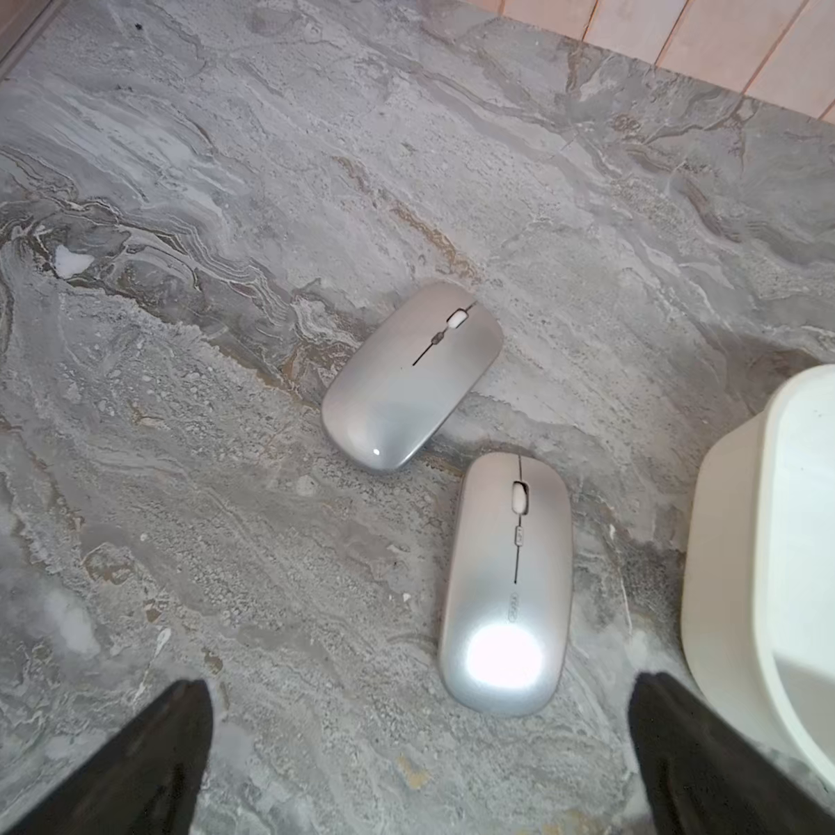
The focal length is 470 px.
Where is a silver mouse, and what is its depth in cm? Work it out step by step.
Pixel: (509, 584)
Opposite edges: (449, 576), (572, 593)
Size in pixels = √((572 - 449)² + (593 - 576)²) = 124 px
Physical size ≈ 5.5 cm
Depth = focal length × physical size / size in pixels = 470 × 5.5 / 124 = 20.8 cm
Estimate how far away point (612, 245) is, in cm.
30.1
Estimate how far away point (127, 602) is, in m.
0.206
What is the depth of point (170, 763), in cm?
7.7
